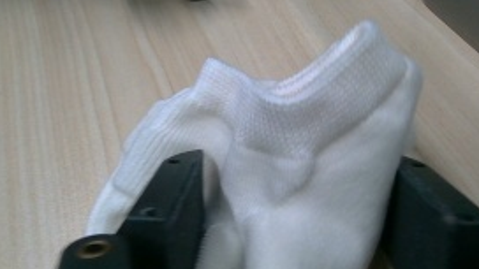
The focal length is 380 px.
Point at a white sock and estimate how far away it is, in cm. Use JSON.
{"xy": [302, 138], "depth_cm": 8.9}
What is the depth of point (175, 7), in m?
0.177
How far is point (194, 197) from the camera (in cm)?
8.3
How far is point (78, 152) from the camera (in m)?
0.137
